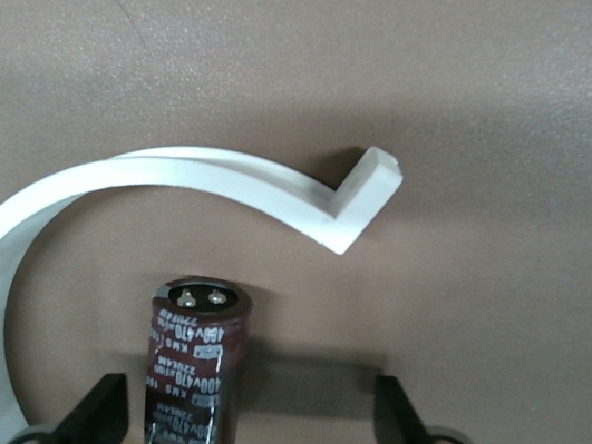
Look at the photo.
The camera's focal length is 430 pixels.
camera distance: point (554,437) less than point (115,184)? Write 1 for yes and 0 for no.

0

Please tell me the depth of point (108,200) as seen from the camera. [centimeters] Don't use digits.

fourteen centimetres

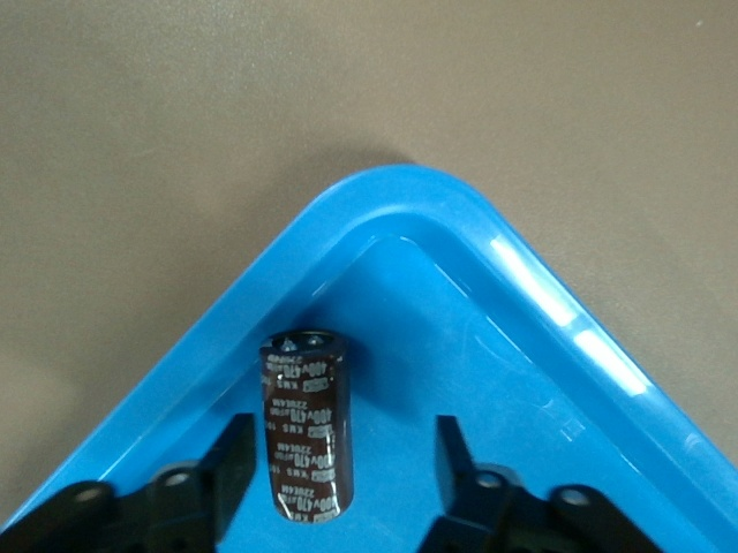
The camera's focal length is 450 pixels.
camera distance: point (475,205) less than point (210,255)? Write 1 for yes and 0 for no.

1

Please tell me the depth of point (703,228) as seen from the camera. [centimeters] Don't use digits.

sixteen centimetres

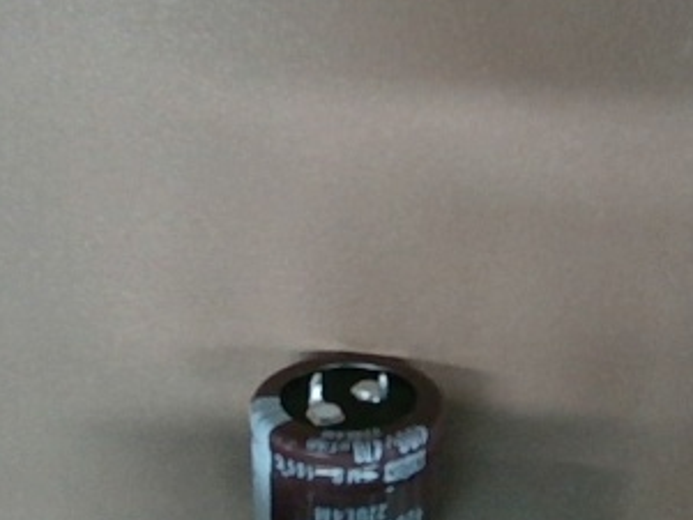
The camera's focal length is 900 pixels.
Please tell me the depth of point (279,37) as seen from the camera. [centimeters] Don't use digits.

fourteen centimetres

